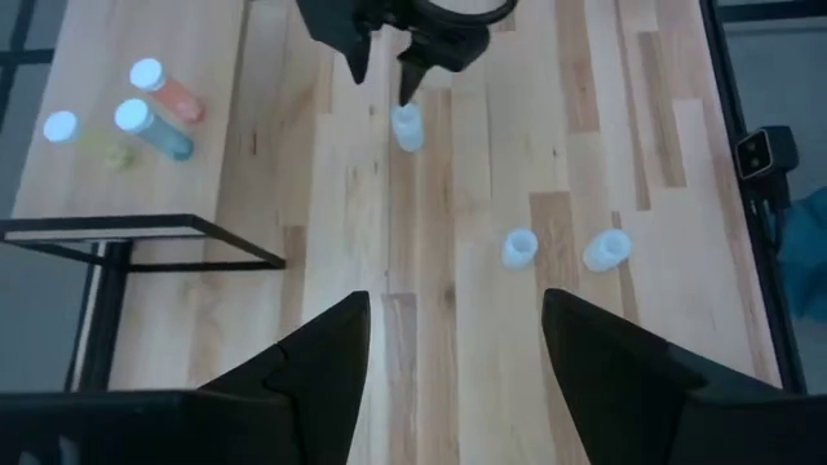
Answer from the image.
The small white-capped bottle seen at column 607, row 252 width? 0.037 m
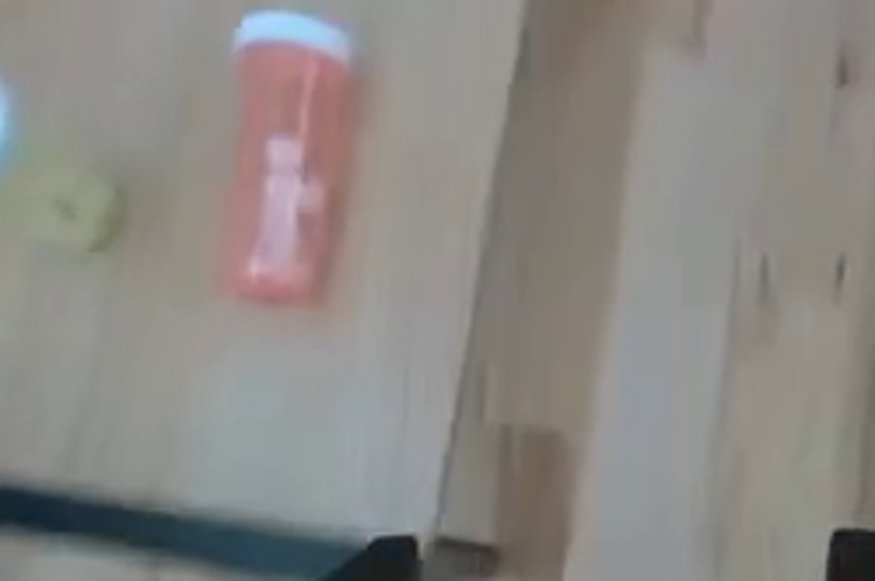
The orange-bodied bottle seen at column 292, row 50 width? 0.025 m
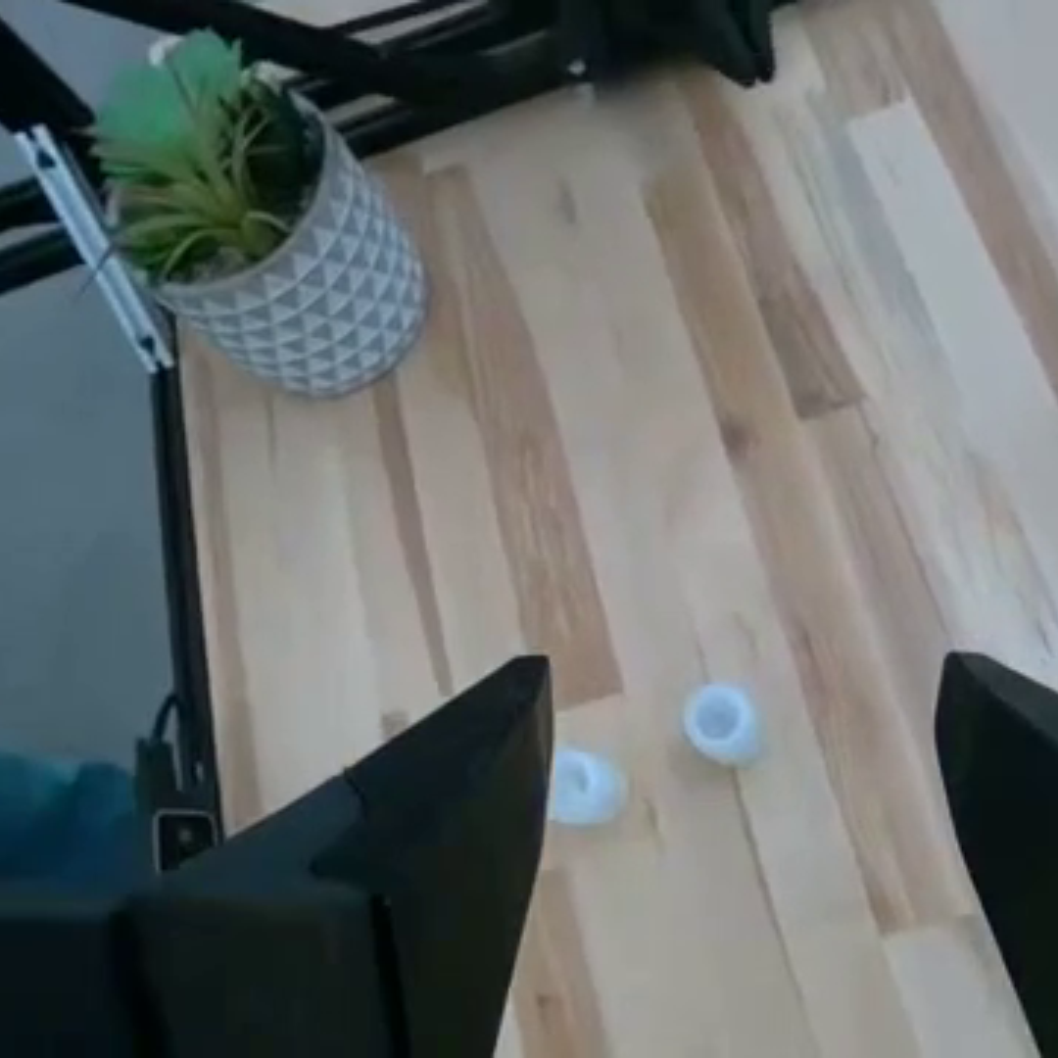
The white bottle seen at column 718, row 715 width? 0.035 m
